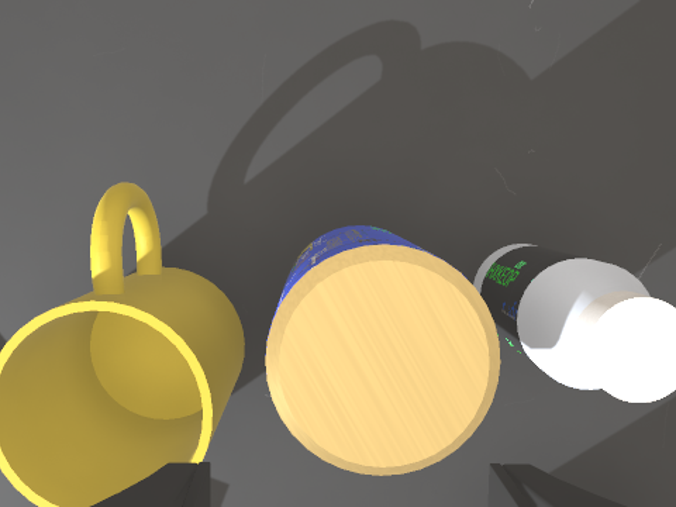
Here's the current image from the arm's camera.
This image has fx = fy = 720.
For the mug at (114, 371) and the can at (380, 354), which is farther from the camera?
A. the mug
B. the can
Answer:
A
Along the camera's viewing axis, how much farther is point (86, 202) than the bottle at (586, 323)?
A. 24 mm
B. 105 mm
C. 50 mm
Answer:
B
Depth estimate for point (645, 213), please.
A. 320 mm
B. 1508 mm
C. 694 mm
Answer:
A
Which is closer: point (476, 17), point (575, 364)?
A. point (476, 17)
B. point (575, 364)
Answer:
B
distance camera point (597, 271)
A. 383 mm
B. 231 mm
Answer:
B
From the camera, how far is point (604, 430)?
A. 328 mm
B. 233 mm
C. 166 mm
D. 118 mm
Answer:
A
